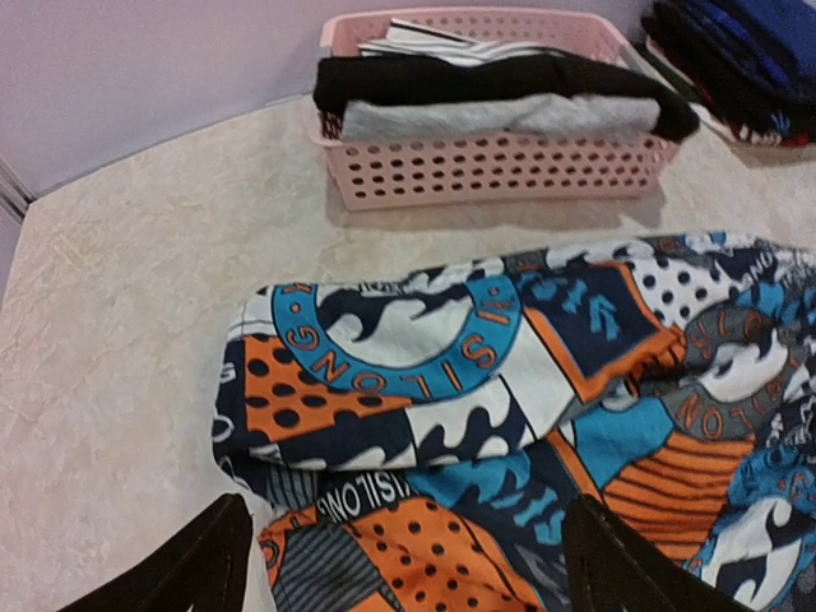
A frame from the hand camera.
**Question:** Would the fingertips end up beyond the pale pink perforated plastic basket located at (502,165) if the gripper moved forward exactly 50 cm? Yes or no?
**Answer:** yes

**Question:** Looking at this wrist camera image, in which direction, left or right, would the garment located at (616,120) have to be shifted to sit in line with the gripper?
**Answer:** left

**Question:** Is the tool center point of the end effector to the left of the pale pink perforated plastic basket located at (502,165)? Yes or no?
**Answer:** yes

